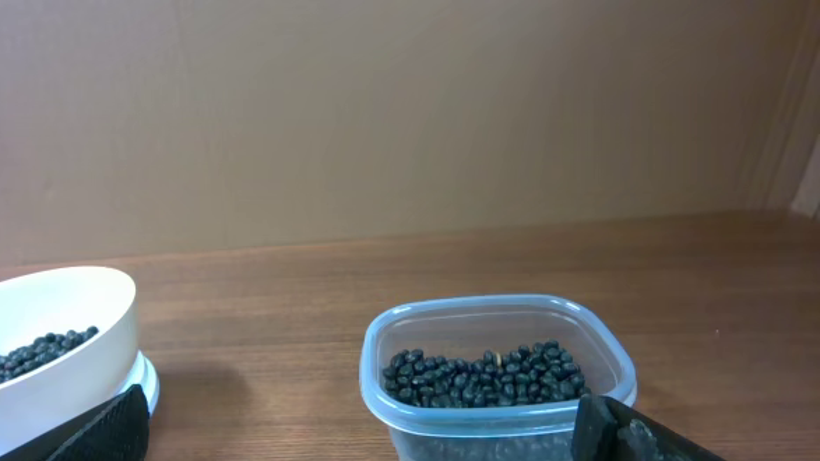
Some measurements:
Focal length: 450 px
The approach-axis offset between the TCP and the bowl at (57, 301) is 25.9 centimetres.
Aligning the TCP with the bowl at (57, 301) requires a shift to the left.
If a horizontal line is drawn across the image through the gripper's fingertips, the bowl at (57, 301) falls above it.
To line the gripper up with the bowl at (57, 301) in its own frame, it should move 26.8 centimetres left and 12.8 centimetres down.
